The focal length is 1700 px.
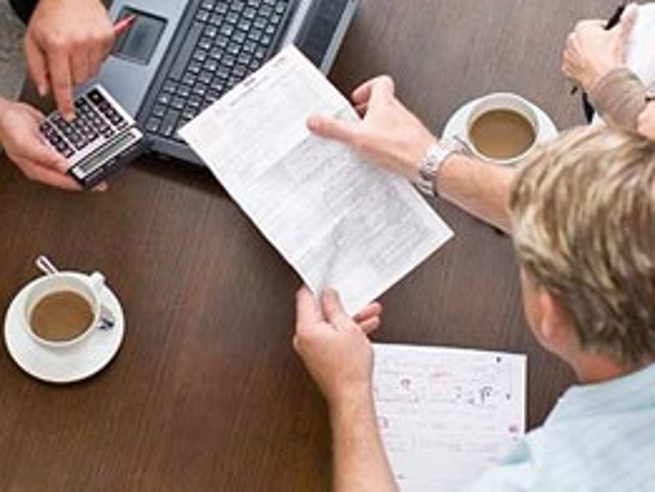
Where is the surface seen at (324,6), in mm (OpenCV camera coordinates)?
(-3, -277, 1967)

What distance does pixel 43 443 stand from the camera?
1.82 meters

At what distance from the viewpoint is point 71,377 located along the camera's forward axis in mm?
1827

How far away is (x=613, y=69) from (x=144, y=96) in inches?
20.7

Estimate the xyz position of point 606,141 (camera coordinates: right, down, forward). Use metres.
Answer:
(0.24, -0.09, 1.51)

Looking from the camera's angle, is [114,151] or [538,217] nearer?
[538,217]

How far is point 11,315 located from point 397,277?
0.42 meters

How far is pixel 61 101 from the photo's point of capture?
1924 mm

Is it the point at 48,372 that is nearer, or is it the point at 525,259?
the point at 525,259

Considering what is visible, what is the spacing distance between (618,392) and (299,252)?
0.48 metres

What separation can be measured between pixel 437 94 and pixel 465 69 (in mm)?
47

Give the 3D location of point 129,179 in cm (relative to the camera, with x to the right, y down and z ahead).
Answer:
(-23, -8, 194)

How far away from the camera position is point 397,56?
2005 millimetres

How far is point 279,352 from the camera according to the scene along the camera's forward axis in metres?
1.86

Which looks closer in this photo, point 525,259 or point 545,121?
point 525,259

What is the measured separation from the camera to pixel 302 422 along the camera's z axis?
72.1 inches

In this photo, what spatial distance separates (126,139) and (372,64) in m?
0.31

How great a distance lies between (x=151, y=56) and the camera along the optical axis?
1.97m

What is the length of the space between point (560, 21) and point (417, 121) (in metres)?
0.24

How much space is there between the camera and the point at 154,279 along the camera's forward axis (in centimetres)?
189

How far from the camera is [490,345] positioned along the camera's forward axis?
6.15 feet
